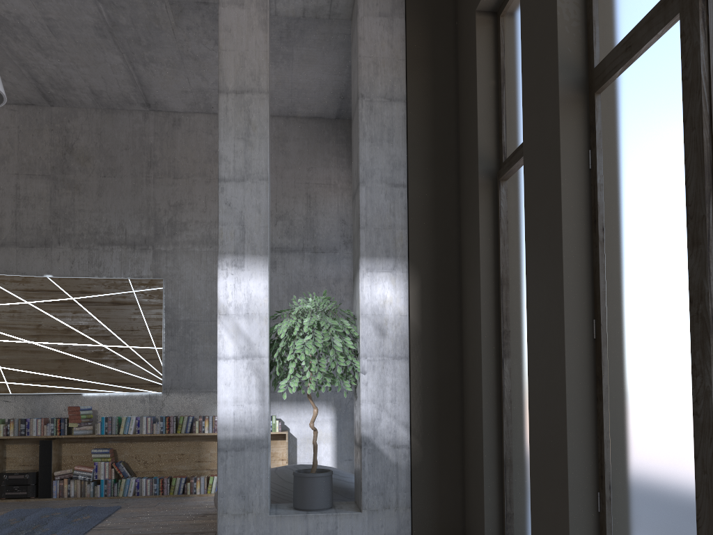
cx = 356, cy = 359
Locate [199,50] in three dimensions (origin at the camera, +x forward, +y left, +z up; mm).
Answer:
(6785, 1745, 3432)

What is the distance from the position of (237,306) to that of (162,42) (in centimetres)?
366

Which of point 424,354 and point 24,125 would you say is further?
point 24,125

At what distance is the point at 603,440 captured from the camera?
3164 mm

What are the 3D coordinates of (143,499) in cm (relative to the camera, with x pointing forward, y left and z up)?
(759, 265, -174)

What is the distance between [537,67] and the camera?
3.55 meters

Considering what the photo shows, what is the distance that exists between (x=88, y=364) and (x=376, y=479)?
15.7 ft

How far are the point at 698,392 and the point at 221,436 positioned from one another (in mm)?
3465

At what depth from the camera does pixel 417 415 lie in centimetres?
502

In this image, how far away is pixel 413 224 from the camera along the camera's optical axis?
5086 millimetres

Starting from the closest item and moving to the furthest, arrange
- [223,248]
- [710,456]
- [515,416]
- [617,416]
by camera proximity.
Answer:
[710,456] → [617,416] → [515,416] → [223,248]

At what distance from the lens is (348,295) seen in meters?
8.44

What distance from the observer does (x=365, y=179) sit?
506cm

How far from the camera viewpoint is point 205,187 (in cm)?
828

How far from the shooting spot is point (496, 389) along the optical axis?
459 centimetres

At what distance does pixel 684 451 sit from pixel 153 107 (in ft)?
25.8

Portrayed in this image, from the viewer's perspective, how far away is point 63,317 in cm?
792

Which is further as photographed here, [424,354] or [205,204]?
[205,204]

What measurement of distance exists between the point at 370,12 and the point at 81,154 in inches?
189

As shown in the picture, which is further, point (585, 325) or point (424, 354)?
point (424, 354)

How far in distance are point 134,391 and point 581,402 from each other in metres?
6.31

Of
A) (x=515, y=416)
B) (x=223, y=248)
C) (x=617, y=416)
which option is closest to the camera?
(x=617, y=416)

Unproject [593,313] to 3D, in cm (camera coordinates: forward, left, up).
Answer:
(325, -126, 24)
